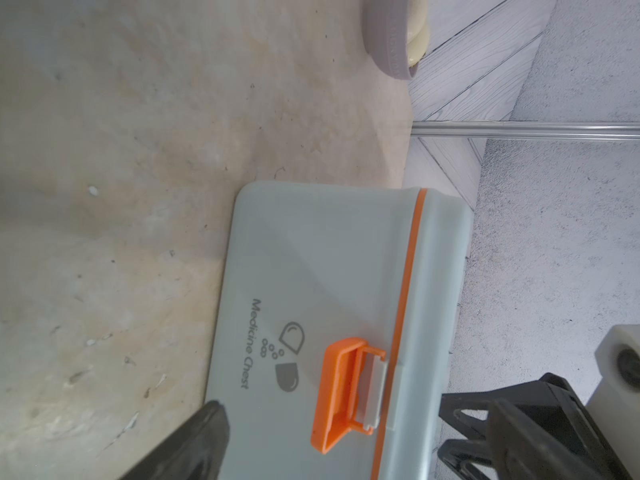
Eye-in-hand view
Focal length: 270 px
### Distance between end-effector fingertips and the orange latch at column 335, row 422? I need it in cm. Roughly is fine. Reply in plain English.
Right now, the orange latch at column 335, row 422 is 5 centimeters from the gripper tips.

